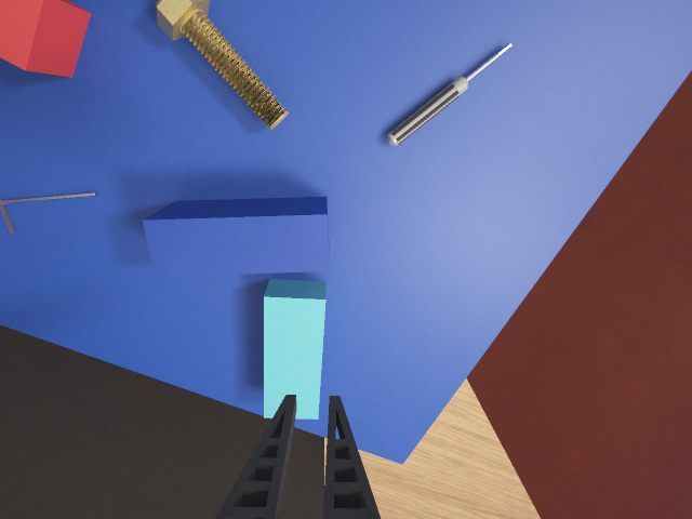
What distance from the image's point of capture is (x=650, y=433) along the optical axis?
15.62 inches

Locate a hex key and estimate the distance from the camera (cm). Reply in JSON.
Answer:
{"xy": [37, 199], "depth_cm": 29.5}

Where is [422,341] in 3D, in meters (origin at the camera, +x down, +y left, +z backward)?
(0.078, -0.073, -0.362)

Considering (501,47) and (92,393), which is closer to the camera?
(501,47)

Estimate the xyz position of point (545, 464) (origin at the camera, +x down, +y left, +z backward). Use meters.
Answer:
(0.265, -0.258, -0.492)

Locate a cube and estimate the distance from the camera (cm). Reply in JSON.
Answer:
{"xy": [42, 35], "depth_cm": 22.7}

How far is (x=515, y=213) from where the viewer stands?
321 millimetres

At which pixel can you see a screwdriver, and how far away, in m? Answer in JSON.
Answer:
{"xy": [437, 103], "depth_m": 0.276}

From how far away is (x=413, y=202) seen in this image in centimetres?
31.3

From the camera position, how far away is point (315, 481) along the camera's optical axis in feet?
2.028

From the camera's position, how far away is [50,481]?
44.7 cm

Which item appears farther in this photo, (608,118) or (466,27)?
(608,118)

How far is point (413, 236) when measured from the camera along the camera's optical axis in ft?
1.063

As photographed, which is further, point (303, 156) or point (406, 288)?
point (406, 288)

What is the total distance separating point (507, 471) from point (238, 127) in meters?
1.757

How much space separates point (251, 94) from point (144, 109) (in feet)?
0.286

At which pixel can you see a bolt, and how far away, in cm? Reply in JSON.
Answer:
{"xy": [220, 54], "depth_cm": 24.8}

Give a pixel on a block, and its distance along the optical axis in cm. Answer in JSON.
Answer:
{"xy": [239, 237], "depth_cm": 25.6}

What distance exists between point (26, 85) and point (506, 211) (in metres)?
0.375

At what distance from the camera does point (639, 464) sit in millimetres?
394

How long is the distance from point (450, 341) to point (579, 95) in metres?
0.230

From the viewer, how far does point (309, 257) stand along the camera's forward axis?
0.864ft
